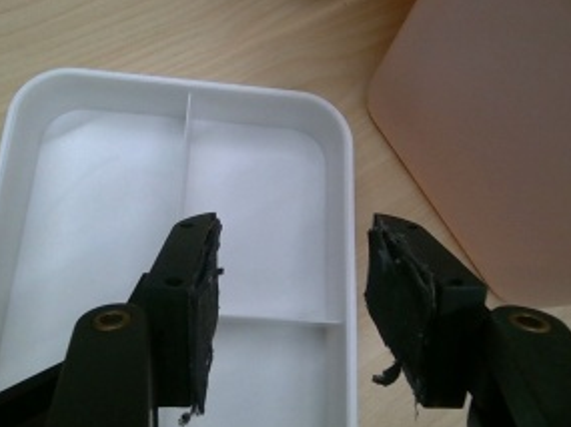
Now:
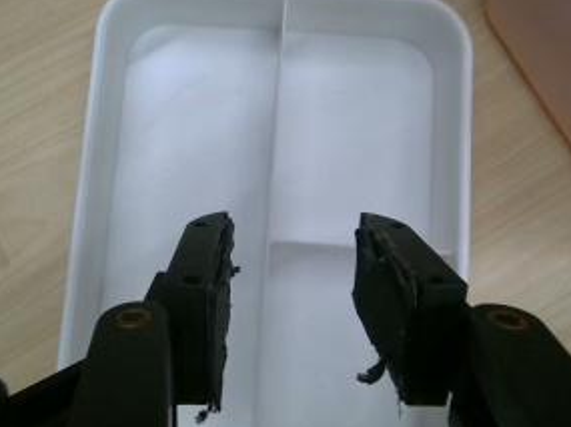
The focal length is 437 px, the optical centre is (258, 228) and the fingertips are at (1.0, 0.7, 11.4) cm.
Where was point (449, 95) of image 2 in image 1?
[336, 179]
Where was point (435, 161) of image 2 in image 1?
[329, 240]
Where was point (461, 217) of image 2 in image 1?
[349, 293]
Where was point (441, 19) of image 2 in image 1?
[326, 113]
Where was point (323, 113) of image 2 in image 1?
[227, 194]
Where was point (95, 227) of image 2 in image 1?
out of view
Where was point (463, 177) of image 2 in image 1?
[348, 255]
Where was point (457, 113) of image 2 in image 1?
[341, 196]
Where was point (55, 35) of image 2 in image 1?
out of view
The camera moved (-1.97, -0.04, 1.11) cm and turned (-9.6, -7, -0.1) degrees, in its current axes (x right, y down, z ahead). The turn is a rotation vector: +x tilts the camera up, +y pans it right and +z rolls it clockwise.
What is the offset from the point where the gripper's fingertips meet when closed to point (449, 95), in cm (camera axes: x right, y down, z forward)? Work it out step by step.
Same point in image 1: (336, 179)
Lens distortion: small
With the camera's turn undone = (336, 179) rotated by (9.6, 7, 0.1) degrees = (397, 100)
Parallax in x = 397 - 449 = -52 px
Pixels from centre = 397 - 258 = 139 px
Depth = (focal length * move right - pixels from centre * move ahead) / parallax = (437 * (-1.97) - 139 * 1.11) / (-52) = (-860.89 - 154.29) / (-52) = -1015.18 / (-52) = 19.5 cm
Right of the camera ≈ 8.7 cm
Down from the camera ≈ -6.1 cm
From the fingertips = (right, down, depth) - fingertips = (8.7, -6.1, 19.5) - (1.0, 0.7, 11.4) = (7.7, -6.8, 8.1) cm
Would the fingertips close on that exact spot? no
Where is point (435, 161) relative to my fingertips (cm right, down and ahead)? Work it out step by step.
Same point in image 1: (329, 240)
Lens distortion: small
With the camera's turn undone = (329, 240) rotated by (9.6, 7, 0.1) degrees = (386, 166)
Parallax in x = 386 - 435 = -49 px
Pixels from centre = 386 - 258 = 128 px
Depth = (focal length * move right - pixels from centre * move ahead) / parallax = (437 * (-1.97) - 128 * 1.11) / (-49) = (-860.89 - 142.08) / (-49) = -1002.97 / (-49) = 20.5 cm
Right of the camera = (x - centre x) * depth / focal length = (435 - 258) * 20.5 / 437 = 8.3 cm
Down from the camera = (y - centre y) * depth / focal length = (161 - 228) * 20.5 / 437 = -3.1 cm
From the fingertips = (right, down, depth) - fingertips = (8.3, -3.1, 20.5) - (1.0, 0.7, 11.4) = (7.3, -3.8, 9.1) cm
Would the fingertips close on that exact spot? no
